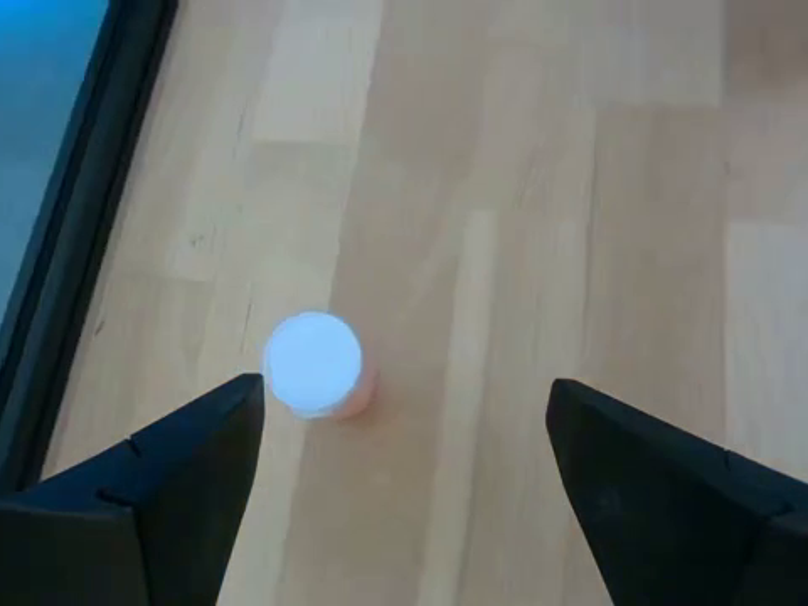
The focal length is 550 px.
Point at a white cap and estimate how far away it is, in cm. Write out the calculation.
Position in the image: (315, 366)
Endpoints: (318, 312), (318, 418)
Apparent size = 418 − 312 = 106 px
Physical size ≈ 2.7 cm
Depth = focal length × physical size / apparent size = 550 × 2.7 / 106 = 14.0 cm
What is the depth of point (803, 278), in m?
0.19
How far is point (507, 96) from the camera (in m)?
0.22
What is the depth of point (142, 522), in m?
0.06
